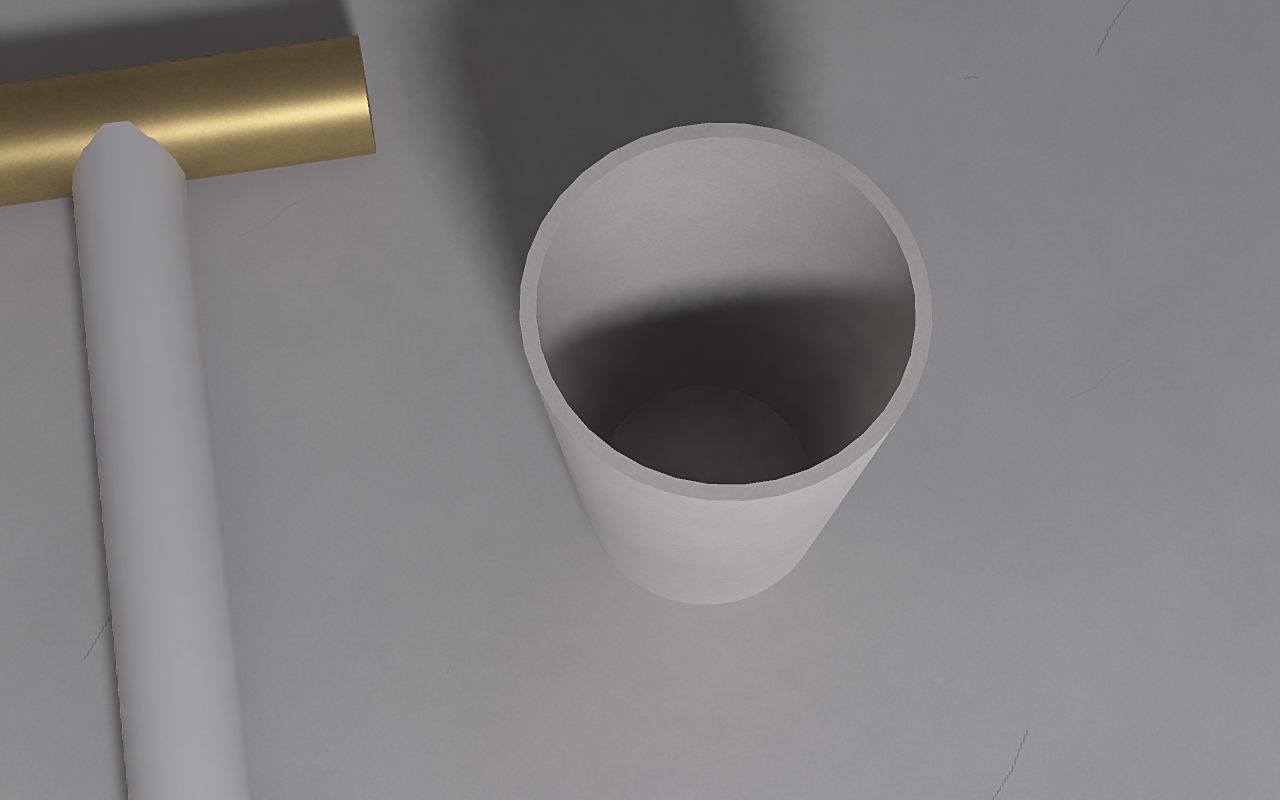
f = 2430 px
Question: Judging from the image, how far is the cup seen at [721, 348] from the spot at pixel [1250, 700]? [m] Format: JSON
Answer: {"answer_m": 0.134}

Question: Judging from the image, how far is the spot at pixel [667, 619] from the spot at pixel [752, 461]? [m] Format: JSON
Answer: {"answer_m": 0.039}

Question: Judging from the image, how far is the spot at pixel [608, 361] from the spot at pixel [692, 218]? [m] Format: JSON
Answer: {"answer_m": 0.044}

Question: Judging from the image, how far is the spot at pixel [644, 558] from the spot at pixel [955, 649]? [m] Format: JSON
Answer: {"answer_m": 0.075}

